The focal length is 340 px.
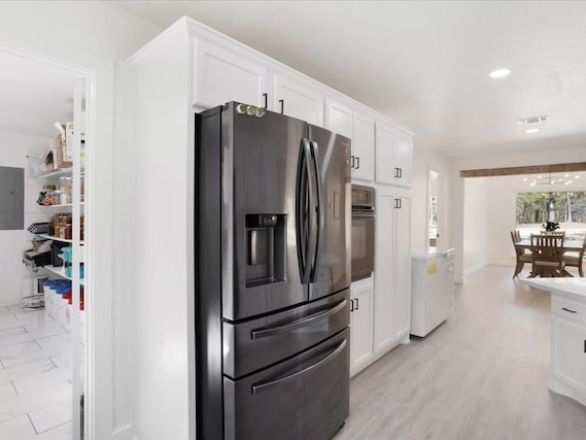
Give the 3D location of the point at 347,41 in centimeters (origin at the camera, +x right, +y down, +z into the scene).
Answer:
(38, -123, 234)

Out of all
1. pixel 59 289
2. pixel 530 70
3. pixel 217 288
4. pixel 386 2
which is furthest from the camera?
pixel 59 289

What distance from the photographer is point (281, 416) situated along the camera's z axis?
167cm

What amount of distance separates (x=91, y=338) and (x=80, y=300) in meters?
0.32

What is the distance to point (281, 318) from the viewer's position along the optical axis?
1.68m

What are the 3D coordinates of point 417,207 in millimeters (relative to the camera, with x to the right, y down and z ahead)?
(1943, -192, 5272)

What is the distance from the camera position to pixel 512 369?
302 centimetres

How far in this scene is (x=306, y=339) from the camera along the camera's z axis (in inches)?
71.3

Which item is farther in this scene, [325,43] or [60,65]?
[325,43]

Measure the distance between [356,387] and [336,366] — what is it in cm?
85

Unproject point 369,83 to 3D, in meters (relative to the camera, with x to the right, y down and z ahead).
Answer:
(0.70, -1.26, 3.12)

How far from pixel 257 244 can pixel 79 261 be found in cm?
124

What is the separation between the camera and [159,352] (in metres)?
1.74

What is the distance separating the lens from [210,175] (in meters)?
1.58

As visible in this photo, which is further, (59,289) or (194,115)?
(59,289)

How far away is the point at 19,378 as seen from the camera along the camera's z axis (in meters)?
2.75

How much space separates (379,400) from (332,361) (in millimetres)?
839

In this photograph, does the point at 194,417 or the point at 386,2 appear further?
the point at 386,2

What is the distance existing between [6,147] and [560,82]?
6644 millimetres

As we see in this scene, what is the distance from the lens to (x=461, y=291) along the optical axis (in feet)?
20.2

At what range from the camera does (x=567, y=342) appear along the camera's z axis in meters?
2.48

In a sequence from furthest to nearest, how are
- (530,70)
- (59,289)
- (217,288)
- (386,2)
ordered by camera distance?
(59,289)
(530,70)
(386,2)
(217,288)

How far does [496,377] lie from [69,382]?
3.55 m
